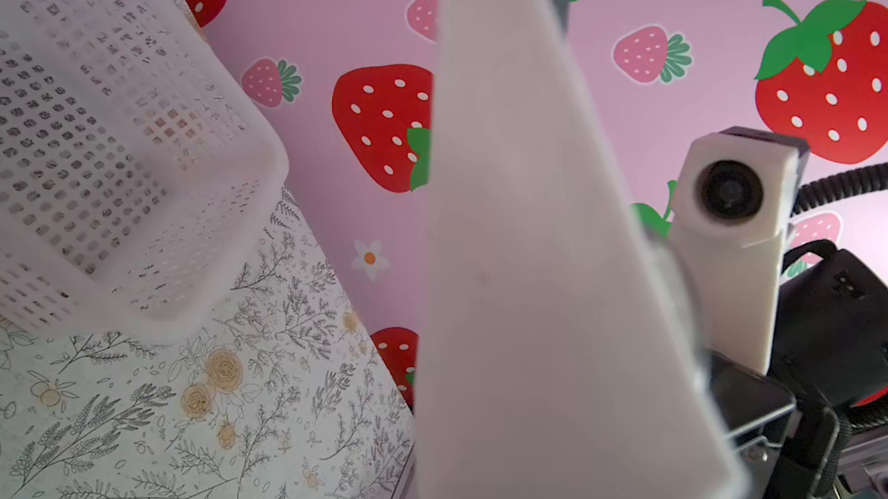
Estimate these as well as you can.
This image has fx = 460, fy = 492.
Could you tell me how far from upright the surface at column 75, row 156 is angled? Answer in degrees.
89
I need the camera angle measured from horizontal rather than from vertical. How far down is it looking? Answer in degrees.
19
